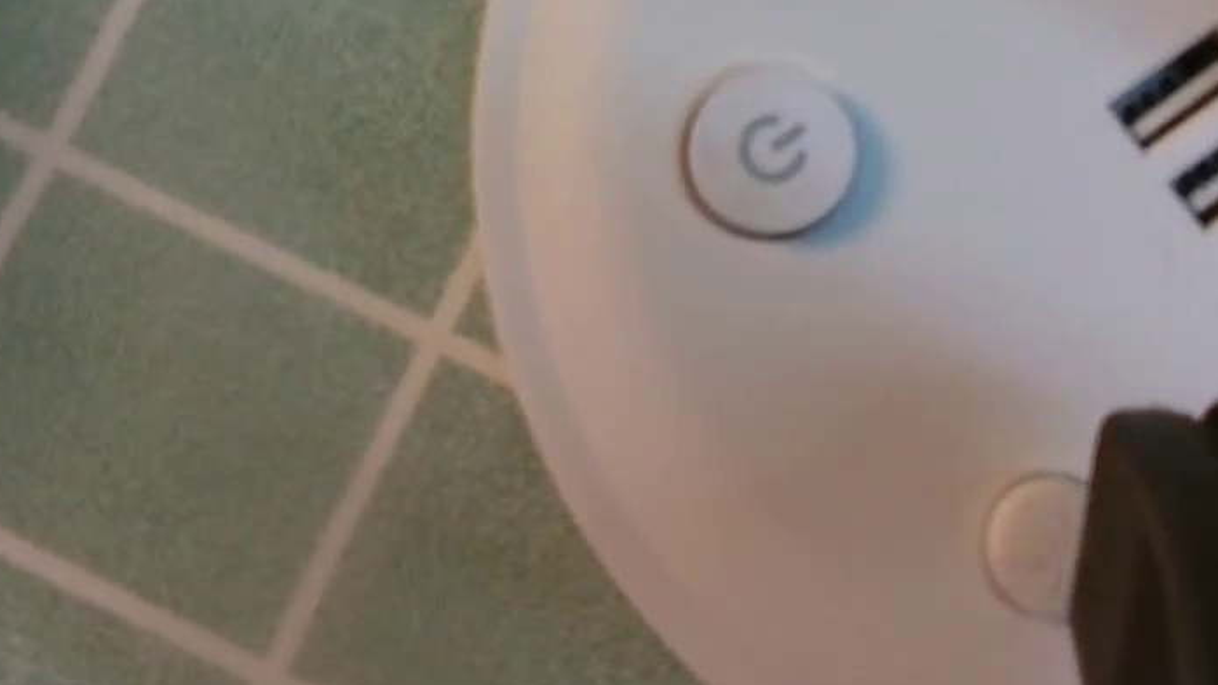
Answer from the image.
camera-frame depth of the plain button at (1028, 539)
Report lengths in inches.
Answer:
5.4 in
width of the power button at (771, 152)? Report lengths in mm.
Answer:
16 mm
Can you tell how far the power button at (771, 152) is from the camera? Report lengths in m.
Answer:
0.141 m
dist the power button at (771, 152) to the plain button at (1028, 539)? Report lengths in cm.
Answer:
4.0 cm
